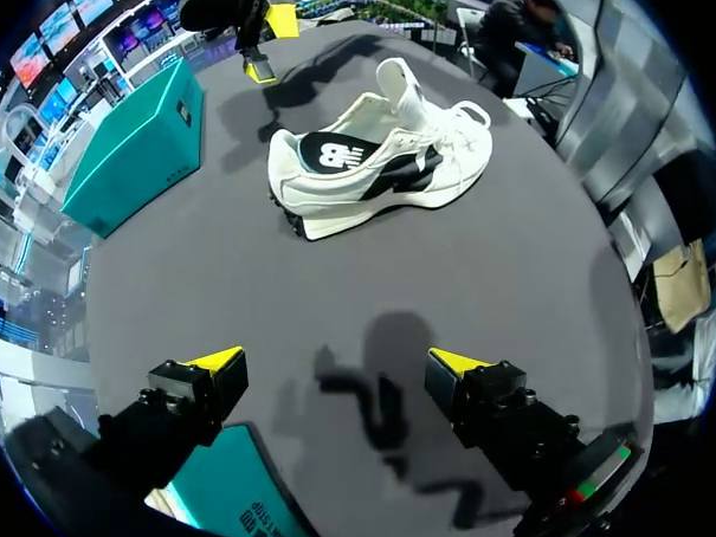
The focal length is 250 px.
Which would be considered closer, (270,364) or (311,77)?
(270,364)

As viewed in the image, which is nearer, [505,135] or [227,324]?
[227,324]

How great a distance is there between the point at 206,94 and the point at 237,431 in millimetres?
749

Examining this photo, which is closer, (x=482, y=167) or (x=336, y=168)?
(x=336, y=168)

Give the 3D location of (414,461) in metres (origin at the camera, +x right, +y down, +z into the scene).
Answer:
(0.062, 0.204, 0.201)

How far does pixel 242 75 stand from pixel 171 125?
374 millimetres

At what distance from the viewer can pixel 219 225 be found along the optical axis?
0.307 metres

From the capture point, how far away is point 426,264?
270 mm

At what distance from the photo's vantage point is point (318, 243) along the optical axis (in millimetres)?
287

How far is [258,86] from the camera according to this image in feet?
1.413

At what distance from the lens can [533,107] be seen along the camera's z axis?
26.03 inches

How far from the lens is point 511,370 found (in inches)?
2.89

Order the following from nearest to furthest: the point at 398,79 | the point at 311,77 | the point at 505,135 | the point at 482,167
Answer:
the point at 398,79, the point at 482,167, the point at 505,135, the point at 311,77

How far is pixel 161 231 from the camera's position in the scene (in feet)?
1.032

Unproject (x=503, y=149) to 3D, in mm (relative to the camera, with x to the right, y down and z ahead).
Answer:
(237, -190, 322)

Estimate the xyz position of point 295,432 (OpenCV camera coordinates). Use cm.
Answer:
(-6.5, 17.5, 21.9)

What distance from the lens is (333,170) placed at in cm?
22.3

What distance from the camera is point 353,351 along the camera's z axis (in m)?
0.246

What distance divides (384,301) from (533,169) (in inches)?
12.68

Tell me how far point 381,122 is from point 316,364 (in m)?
0.264

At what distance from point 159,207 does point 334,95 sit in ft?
1.260

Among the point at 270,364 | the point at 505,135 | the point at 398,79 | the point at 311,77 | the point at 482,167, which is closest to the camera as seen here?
the point at 398,79

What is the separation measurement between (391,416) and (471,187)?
0.295 metres
